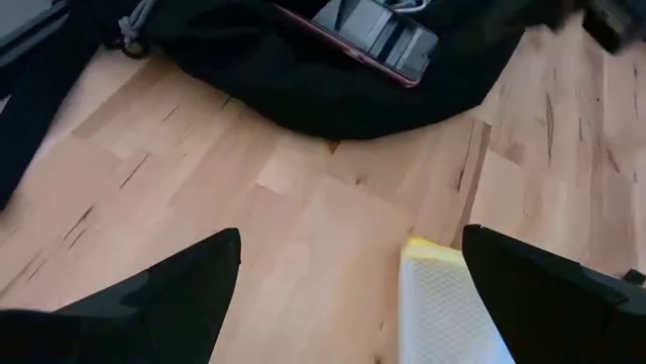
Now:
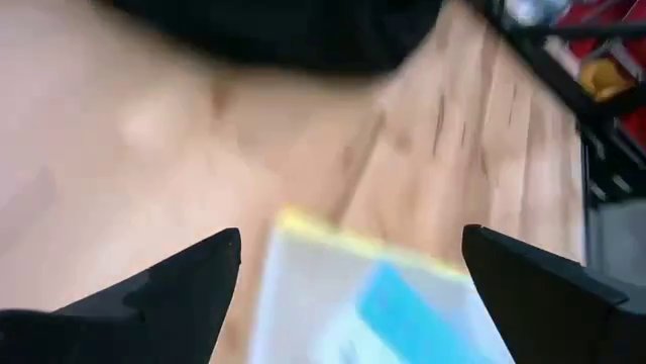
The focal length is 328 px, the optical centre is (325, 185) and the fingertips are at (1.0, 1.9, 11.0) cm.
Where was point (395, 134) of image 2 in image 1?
[503, 146]
